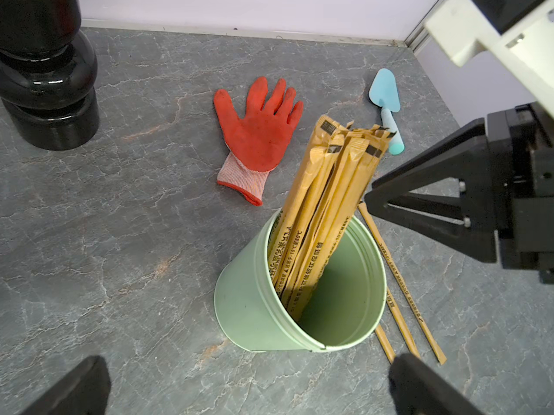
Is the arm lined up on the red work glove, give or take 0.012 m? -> no
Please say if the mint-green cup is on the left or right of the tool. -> right
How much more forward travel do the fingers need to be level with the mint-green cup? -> 0.125 m
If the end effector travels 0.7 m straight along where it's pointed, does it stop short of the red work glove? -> no
